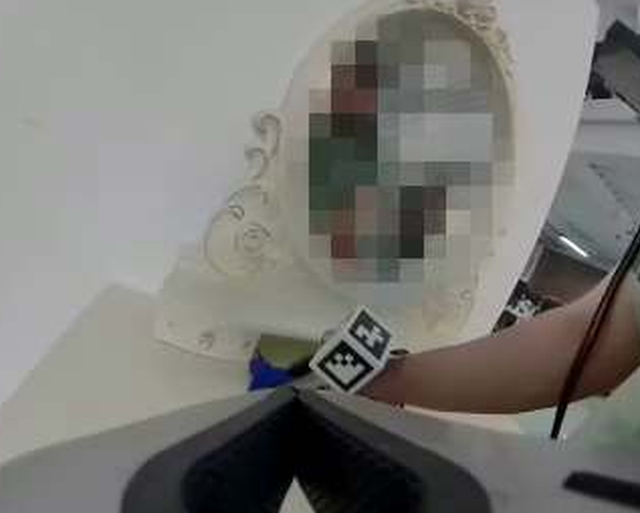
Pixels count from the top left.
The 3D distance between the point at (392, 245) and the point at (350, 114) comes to 28.9 cm.
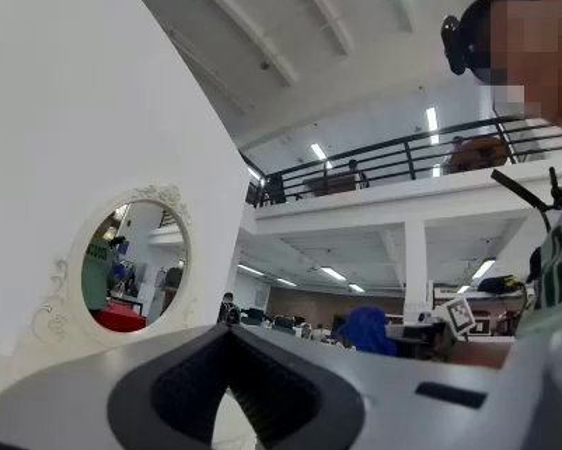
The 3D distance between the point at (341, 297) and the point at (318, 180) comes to 414.3 cm.
